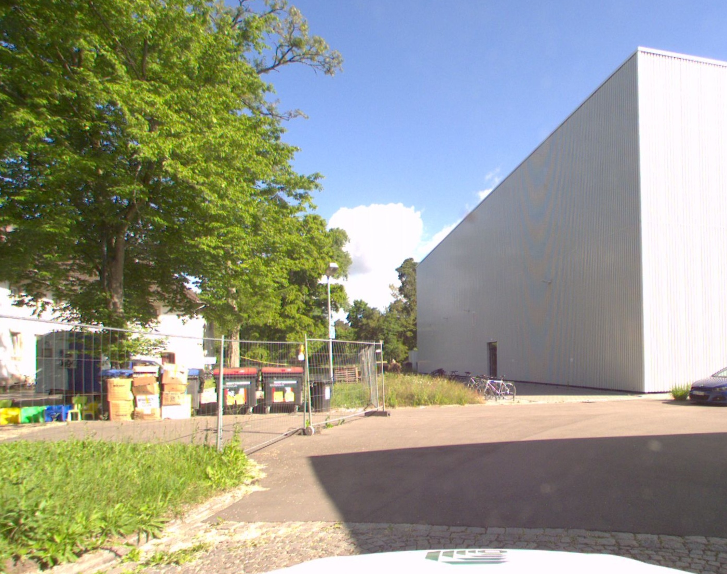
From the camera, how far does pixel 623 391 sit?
20404 mm

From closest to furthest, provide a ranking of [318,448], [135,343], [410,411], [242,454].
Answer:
[242,454], [318,448], [410,411], [135,343]

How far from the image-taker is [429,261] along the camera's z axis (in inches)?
2423

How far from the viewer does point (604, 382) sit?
21.8 metres

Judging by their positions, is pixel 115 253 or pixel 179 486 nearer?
pixel 179 486

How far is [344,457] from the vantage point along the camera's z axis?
806 cm

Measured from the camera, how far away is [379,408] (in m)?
14.1

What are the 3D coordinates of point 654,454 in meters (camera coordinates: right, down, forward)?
(4.56, 2.55, 6.95)

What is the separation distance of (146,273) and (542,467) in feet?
60.5

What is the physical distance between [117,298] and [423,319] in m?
49.5

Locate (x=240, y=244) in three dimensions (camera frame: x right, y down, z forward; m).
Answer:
(-2.93, -0.99, 13.83)

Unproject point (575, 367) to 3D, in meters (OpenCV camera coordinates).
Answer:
(11.19, 4.03, 24.62)

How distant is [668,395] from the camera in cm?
1794

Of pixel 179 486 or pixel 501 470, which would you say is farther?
pixel 501 470

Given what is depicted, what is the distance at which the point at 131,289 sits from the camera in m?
20.5

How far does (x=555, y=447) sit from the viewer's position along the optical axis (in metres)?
7.77

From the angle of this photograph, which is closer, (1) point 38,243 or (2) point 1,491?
(2) point 1,491

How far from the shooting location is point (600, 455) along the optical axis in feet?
23.0

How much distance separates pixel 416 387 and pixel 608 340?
10370 mm

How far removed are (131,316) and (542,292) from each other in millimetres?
21329

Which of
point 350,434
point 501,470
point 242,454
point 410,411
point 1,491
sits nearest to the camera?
point 1,491

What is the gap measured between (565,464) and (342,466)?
10.6 feet

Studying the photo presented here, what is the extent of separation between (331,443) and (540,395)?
14301 mm
